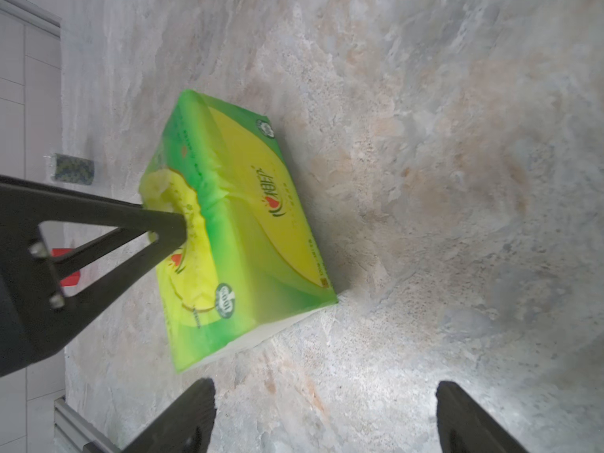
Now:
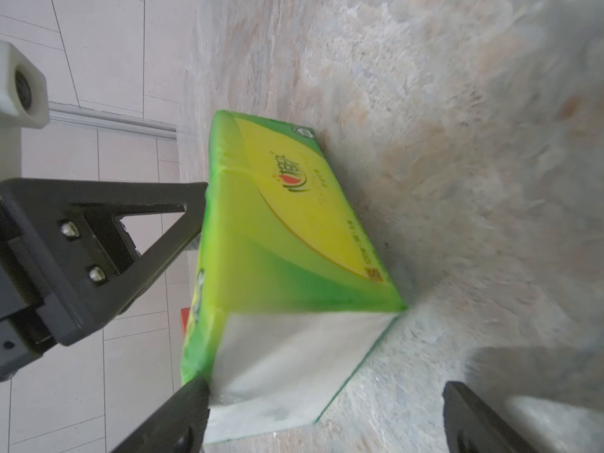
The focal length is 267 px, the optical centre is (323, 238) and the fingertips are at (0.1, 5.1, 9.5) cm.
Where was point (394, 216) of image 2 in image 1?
[311, 203]
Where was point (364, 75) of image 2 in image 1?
[308, 97]
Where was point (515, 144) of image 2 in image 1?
[382, 181]
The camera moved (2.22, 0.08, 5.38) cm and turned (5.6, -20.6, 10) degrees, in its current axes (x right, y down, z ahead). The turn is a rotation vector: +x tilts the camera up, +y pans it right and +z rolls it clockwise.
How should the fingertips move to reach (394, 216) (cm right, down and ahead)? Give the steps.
Same point in image 1: (311, 203)
Lens distortion: small, but non-square pixels can throw off triangulation
Estimated depth ≈ 12.5 cm
Right of the camera = (x - centre x) · depth / focal length = (394 - 323) · 12.5 / 267 = 3.3 cm
Down from the camera = (y - centre y) · depth / focal length = (216 - 238) · 12.5 / 267 = -1.0 cm
Offset = (right, down, depth) - fingertips = (3.3, -1.0, 12.5) - (0.1, 5.1, 9.5) = (3.2, -6.1, 3.0) cm
Would closing now pinch that exact spot? no
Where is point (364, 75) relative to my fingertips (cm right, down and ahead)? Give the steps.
Same point in image 1: (308, 97)
Lens distortion: small
With the camera's turn undone = (308, 97) rotated by (-5.6, 20.6, -10) degrees = (382, 122)
Parallax in y = 122 - 75 = 47 px
Pixels from centre = 122 - 238 = -116 px
Depth = (focal length · move down - pixels from centre · move ahead) / parallax = (267 · 0.08 - (-116) · 5.38) / 47 = (21.36 - (-624.08)) / 47 = 645.44 / 47 = 13.7 cm
Right of the camera ≈ 2.1 cm
Down from the camera ≈ -7.8 cm
Offset = (right, down, depth) - fingertips = (2.1, -7.8, 13.7) - (0.1, 5.1, 9.5) = (2.0, -12.9, 4.2) cm
Would closing now pinch that exact spot? no
